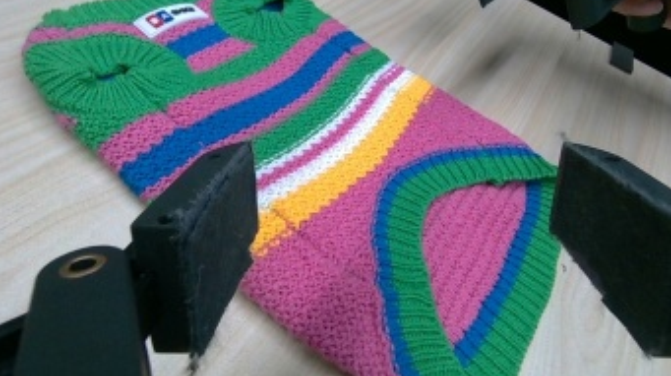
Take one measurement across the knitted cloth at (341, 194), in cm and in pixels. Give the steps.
Actual span ≈ 26.7 cm
Opposite edges: (64, 10), (536, 324)
Span in pixels = sqrt((536 - 64)^2 + (324 - 10)^2) = 567 px
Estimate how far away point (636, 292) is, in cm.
7.6
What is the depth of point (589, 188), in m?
0.087
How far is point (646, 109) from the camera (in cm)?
33.4
